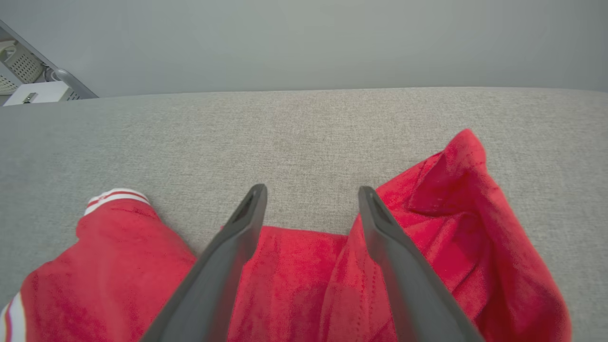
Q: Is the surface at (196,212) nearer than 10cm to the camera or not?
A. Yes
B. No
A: B
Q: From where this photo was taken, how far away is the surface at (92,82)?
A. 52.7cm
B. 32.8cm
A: A
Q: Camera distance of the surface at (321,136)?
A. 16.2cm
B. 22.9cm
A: B
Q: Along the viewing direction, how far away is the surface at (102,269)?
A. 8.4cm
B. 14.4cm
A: B
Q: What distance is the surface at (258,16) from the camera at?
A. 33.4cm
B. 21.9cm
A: A
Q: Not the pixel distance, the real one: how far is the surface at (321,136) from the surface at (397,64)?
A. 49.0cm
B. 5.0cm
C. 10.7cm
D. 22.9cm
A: D
